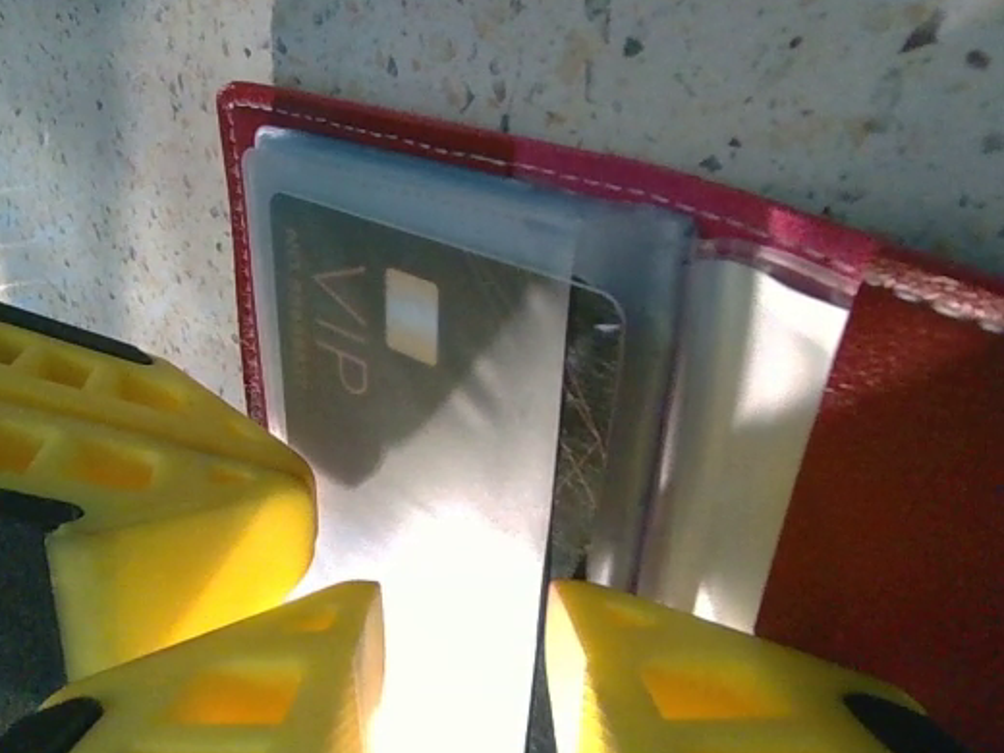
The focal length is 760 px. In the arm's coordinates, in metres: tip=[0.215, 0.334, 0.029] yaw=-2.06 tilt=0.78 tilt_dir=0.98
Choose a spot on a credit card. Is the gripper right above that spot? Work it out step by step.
Credit card: at (414, 389)
Where the gripper would land: (510, 585)
Offset right in the image: about -0.017 m
Offset up in the image: about 0.023 m
Image right, in the arm's axes = (cos(yaw), sin(yaw)) = (cos(-2.06), sin(-2.06)) = (-0.470, -0.883)
Image up, in the arm's axes = (-sin(yaw), cos(yaw)) = (0.883, -0.470)
Move = offset right * image right + offset up * image up = -0.017 * (-0.470, -0.883) + 0.023 * (0.883, -0.470) = (0.028, 0.004) m
Target = tip + move = (0.215, 0.334) + (0.028, 0.004) = (0.243, 0.338) m
Distance to move = sqrt(0.028^2 + 0.004^2) = 0.028 m
Lined up (within 0.02 m)? 0.028 >= 0.02, so no
